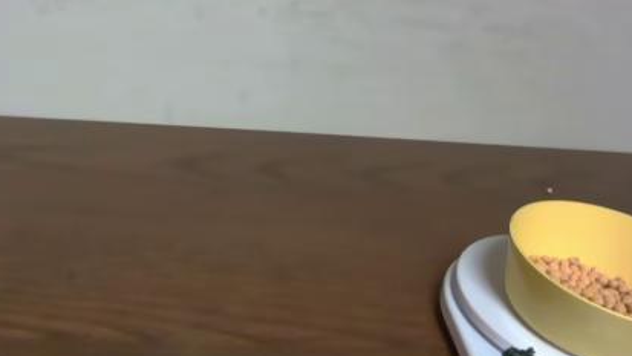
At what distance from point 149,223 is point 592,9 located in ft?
1.805

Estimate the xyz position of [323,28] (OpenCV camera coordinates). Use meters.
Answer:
(0.006, -0.167, 0.576)

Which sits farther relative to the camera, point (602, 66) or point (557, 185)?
point (602, 66)

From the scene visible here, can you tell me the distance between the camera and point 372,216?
0.470m

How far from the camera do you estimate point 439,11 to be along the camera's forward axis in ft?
1.931

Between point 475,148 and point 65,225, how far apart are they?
483mm

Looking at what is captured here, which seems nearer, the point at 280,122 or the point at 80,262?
the point at 80,262

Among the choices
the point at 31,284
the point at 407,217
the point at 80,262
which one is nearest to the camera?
the point at 31,284

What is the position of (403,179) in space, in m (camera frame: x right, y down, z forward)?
(0.091, 0.003, 0.546)

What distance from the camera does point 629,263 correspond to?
0.352 m

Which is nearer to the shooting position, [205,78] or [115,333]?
[115,333]

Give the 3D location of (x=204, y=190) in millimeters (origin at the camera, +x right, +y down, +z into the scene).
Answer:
(-108, 12, 471)

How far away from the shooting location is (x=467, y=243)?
0.450 metres

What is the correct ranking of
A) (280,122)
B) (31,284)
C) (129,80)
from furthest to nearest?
(280,122), (129,80), (31,284)

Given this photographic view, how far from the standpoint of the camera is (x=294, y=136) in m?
0.612

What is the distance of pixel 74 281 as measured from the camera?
0.333m

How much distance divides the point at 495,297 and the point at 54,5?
511mm

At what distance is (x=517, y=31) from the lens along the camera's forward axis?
61.5cm

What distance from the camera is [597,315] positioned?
0.871ft

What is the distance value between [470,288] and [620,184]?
370 millimetres

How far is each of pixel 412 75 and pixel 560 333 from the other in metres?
0.392

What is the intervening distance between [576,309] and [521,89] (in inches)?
17.07

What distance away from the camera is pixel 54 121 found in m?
0.565
